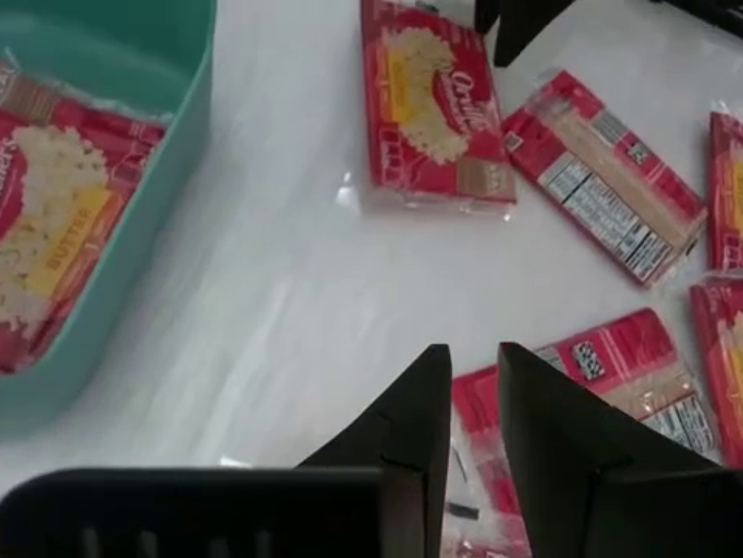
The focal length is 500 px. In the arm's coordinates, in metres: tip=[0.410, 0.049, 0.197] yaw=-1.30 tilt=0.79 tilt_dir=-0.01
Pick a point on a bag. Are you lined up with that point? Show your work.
Bag: pixel (8, 233)
Spot straight below the gripper: (356, 448)
Gap right in the image ~ -0.187 m
Gap up in the image ~ 0.097 m
Image right, in the arm's axes = (cos(yaw), sin(yaw)) = (cos(-1.30), sin(-1.30)) = (0.267, -0.964)
Image up, in the arm's axes = (-sin(yaw), cos(yaw)) = (0.964, 0.267)
Move = gap right * image right + gap up * image up = -0.187 * (0.267, -0.964) + 0.097 * (0.964, 0.267) = (0.044, 0.206) m
New position = tip + move = (0.410, 0.049) + (0.044, 0.206) = (0.454, 0.255) m
Length of the move = sqrt(0.044**2 + 0.206**2) = 0.211 m
Lined up (within 0.02 m)? 0.211 >= 0.02, so no
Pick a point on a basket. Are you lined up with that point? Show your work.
Basket: pixel (61, 361)
Spot straight below the gripper: (356, 448)
Gap right in the image ~ -0.133 m
Gap up in the image ~ 0.026 m
Image right, in the arm's axes = (cos(yaw), sin(yaw)) = (cos(-1.30), sin(-1.30)) = (0.267, -0.964)
Image up, in the arm's axes = (-sin(yaw), cos(yaw)) = (0.964, 0.267)
Move = gap right * image right + gap up * image up = -0.133 * (0.267, -0.964) + 0.026 * (0.964, 0.267) = (-0.010, 0.135) m
New position = tip + move = (0.410, 0.049) + (-0.010, 0.135) = (0.400, 0.184) m
Length of the move = sqrt((-0.010)**2 + 0.135**2) = 0.135 m
Lined up (within 0.02 m)? 0.135 >= 0.02, so no
